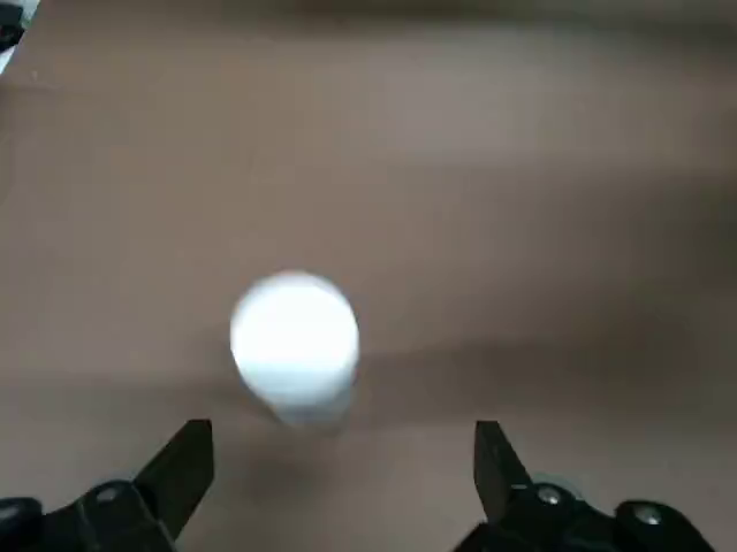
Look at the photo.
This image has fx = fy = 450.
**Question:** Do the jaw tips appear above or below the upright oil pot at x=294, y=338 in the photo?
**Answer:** The jaw tips appear below the upright oil pot at x=294, y=338 in the photo.

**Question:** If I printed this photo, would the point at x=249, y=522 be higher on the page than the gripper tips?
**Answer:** No.

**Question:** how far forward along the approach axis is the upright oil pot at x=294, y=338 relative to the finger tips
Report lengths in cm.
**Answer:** Roughly 5.9 centimeters.

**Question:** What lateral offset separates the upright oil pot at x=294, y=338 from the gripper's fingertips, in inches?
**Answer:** Best guess: 1.1 inches left.

